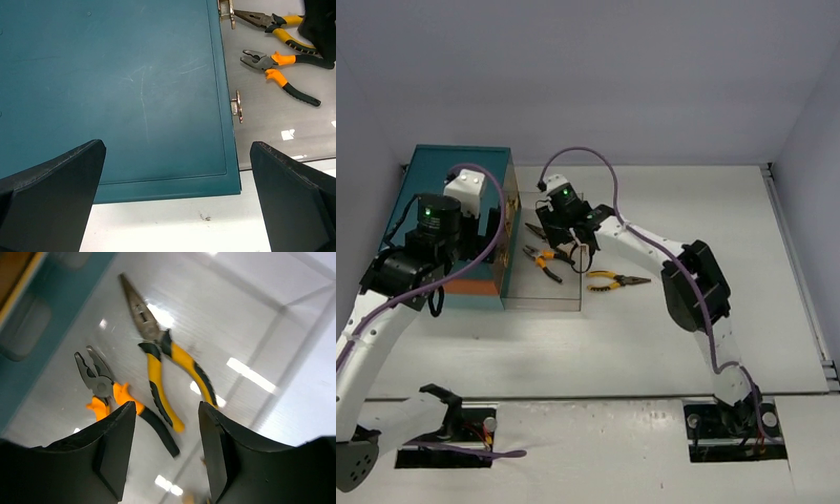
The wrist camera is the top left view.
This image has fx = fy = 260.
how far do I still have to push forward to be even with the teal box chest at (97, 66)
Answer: about 9.1 cm
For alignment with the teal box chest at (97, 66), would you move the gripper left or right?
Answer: left
